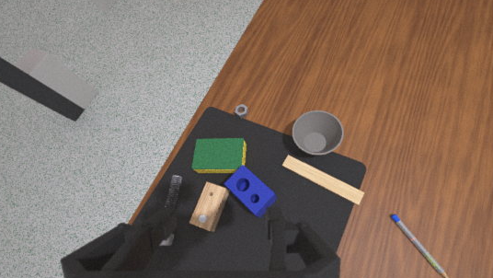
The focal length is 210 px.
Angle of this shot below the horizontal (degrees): 62 degrees
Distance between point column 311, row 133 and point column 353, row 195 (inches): 5.5 inches
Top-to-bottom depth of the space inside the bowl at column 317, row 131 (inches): 1.7 inches
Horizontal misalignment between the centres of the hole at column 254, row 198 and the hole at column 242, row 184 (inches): 1.2 inches
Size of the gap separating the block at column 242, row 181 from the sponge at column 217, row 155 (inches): 0.3 inches
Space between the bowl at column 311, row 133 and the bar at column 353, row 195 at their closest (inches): 0.8 inches
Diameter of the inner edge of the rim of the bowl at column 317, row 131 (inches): 3.2 inches
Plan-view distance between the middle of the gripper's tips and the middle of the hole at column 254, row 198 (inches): 1.7 inches
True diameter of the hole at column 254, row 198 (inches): 0.6 inches
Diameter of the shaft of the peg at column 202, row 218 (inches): 0.5 inches
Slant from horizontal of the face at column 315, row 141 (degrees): 0 degrees
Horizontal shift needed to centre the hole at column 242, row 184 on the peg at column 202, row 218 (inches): 3.6 inches
